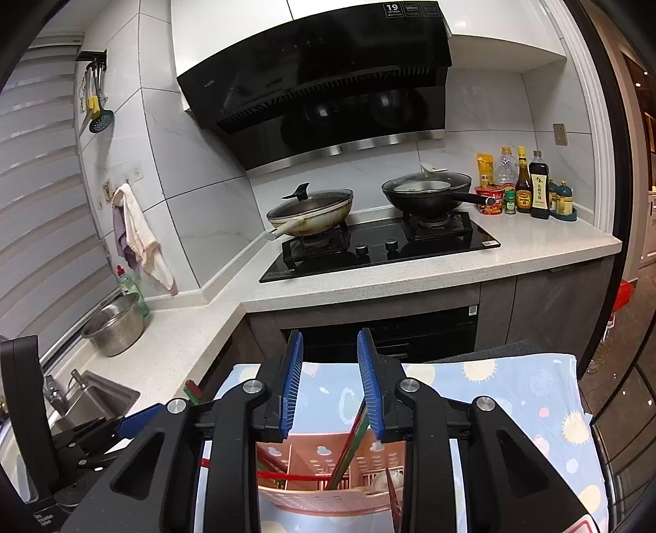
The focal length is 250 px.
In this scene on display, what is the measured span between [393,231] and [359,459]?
31.43 inches

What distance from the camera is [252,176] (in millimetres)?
1085

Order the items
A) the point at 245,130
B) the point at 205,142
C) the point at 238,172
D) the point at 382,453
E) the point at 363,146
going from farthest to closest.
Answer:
the point at 238,172 → the point at 363,146 → the point at 245,130 → the point at 205,142 → the point at 382,453

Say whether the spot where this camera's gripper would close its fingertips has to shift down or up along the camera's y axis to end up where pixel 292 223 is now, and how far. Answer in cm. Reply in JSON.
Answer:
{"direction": "up", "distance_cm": 19.4}

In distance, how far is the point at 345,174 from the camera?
1068 millimetres

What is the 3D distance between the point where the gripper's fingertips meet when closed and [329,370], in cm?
35.1

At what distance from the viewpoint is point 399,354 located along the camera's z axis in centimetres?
73.9

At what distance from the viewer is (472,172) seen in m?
0.959

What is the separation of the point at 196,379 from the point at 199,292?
13.04 inches

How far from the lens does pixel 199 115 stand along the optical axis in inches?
27.10

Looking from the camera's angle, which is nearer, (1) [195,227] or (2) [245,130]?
(1) [195,227]

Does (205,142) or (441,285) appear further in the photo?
(205,142)

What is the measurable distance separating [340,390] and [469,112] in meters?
1.183

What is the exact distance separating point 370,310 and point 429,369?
0.290 meters

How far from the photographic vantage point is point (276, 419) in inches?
2.62

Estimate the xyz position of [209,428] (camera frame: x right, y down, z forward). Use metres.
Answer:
(-0.038, 0.049, 0.064)

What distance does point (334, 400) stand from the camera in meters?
0.406

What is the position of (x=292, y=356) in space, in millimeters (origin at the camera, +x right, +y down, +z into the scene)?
(-15, 33, 99)

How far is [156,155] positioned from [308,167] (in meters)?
0.678

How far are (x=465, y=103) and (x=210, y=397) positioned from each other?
1.406 metres

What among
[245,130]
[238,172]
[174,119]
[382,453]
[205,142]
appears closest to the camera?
[382,453]

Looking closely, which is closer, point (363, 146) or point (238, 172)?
point (363, 146)

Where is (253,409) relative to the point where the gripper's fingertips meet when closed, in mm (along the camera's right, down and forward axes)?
(-25, 6, -59)

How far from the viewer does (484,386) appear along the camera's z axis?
33.9cm

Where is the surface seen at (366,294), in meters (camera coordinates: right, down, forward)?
(0.094, 0.047, 0.639)

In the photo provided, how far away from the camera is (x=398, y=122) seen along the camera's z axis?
83.8 centimetres

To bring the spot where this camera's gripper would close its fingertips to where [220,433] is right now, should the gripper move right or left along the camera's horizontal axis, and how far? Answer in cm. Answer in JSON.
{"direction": "left", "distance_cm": 3.2}
